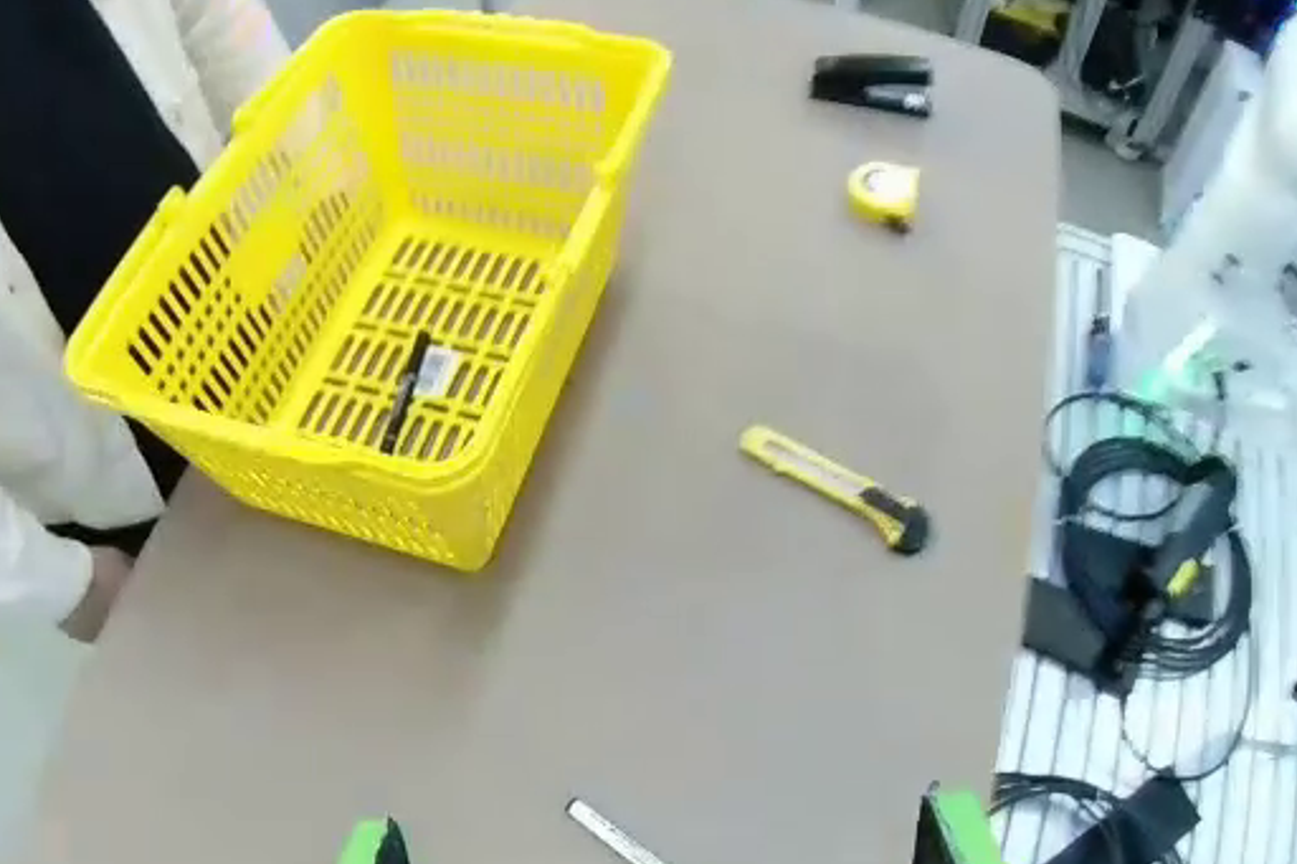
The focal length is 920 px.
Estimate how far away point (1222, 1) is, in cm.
157.4
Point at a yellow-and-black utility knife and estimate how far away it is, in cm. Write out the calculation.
Position in the image: (903, 523)
Edge pixels: (751, 426), (925, 539)
Apparent span = √((925 - 751)² + (539 - 426)²) = 207 px
Real span ≈ 14.1 cm
Depth = focal length · real span / apparent span = 920 · 14.1 / 207 = 62.7 cm
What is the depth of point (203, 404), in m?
0.542
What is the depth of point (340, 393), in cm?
64.0
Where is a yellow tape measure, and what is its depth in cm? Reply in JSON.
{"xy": [880, 183], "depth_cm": 71.4}
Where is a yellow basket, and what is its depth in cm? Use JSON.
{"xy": [424, 176], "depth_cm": 66.6}
